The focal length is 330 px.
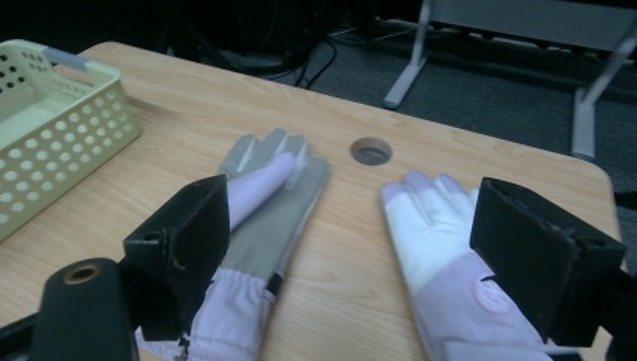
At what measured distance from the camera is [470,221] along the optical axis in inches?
10.76

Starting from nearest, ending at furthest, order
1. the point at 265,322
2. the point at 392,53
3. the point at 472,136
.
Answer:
the point at 265,322 → the point at 472,136 → the point at 392,53

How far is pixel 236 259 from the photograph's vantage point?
262mm

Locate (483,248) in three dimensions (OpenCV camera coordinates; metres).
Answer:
(0.047, 0.019, 0.091)

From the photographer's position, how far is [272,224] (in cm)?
29.0

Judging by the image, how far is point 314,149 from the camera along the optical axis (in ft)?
1.287

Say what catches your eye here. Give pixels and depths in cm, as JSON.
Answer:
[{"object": "pale green perforated basket", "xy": [68, 128], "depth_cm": 32.7}]

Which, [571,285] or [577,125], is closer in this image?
[571,285]

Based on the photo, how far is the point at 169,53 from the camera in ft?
4.572

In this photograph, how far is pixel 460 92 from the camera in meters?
1.494

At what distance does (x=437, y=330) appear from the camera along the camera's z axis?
221mm

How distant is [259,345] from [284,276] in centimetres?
6.4

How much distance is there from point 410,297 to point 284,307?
101 millimetres

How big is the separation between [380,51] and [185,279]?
6.201 feet

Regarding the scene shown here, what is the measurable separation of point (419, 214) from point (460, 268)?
5.9 cm

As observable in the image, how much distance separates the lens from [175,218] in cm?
6.9

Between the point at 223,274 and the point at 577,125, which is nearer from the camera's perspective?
the point at 223,274

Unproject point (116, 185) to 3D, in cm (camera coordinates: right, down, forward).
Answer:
(-22.2, 0.5, 35.9)
